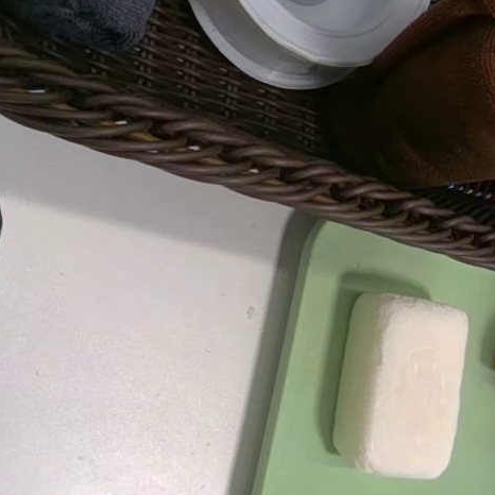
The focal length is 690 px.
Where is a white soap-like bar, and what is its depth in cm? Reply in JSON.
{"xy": [397, 407], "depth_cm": 31.9}
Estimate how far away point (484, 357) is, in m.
0.38
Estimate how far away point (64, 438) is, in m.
0.28
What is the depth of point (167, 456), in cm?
30.0
